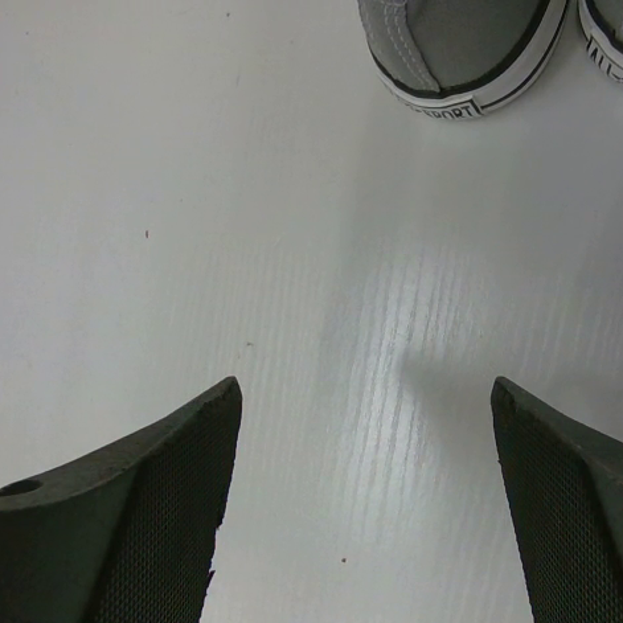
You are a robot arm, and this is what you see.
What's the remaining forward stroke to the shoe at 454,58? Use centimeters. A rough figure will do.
7cm or so.
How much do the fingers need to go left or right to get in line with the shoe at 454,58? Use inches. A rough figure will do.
Looks like 1in to the right.
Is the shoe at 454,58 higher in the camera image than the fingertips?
Yes.
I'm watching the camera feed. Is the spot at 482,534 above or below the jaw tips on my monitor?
In the photo, the spot at 482,534 is below the jaw tips.
